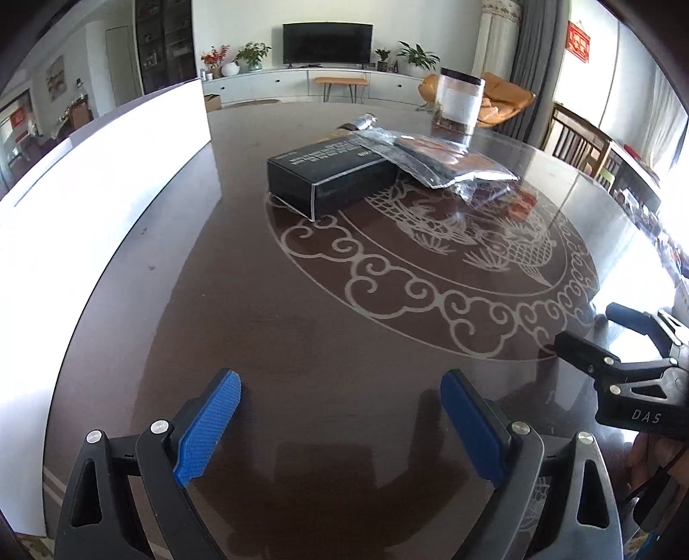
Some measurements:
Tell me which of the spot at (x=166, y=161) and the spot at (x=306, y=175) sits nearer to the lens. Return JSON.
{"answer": "spot at (x=306, y=175)"}
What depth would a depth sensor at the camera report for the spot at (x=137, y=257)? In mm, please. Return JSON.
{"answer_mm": 170}
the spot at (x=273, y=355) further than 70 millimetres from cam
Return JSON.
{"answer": true}
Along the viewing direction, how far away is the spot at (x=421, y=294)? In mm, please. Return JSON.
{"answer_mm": 158}
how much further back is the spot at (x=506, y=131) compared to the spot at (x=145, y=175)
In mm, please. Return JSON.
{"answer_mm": 1567}
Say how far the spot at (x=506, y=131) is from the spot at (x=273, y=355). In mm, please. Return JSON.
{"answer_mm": 2835}
